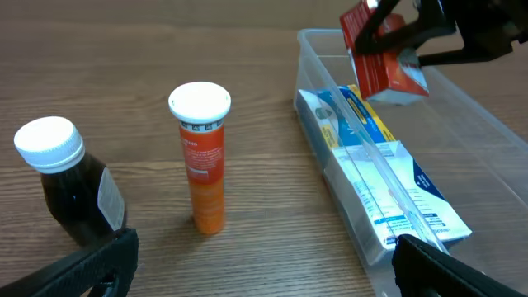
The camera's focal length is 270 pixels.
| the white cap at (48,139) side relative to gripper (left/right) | left |
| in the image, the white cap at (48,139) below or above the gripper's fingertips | above |
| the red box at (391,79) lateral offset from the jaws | right: 10.8 centimetres |
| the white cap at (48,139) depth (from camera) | 14.9 centimetres |
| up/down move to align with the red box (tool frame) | up: 2.6 centimetres |
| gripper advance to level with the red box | 15.8 centimetres |
